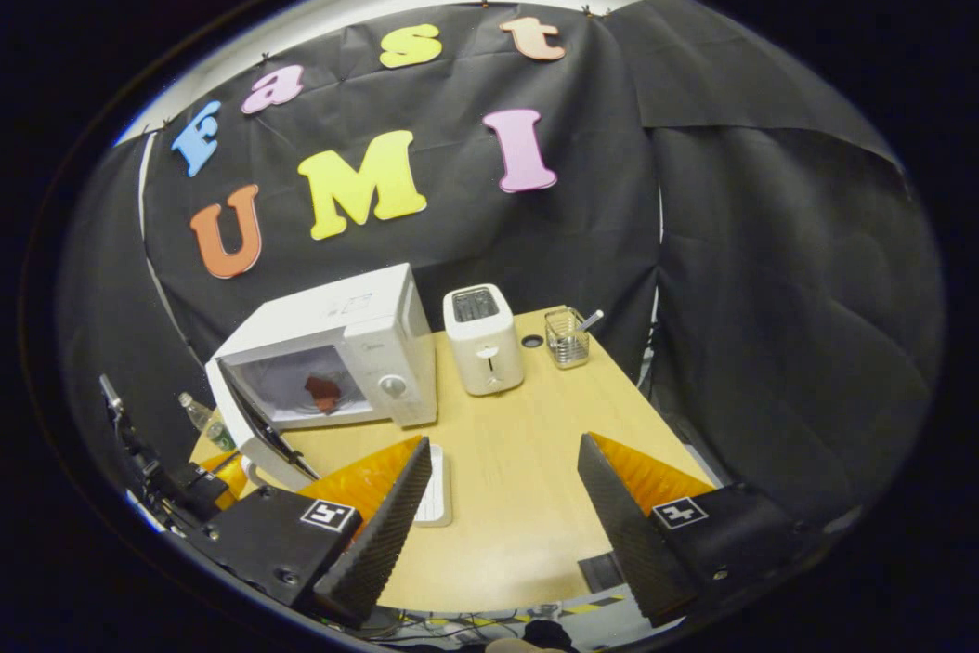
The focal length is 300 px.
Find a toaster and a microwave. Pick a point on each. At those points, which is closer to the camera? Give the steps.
Toaster: at (480, 337), depth ≈ 51.4 cm
Microwave: at (341, 342), depth ≈ 42.7 cm
Compare the depths: 42.7 < 51.4
Answer: microwave
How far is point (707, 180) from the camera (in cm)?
53.2
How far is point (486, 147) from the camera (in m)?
0.691
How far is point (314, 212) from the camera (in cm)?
69.9
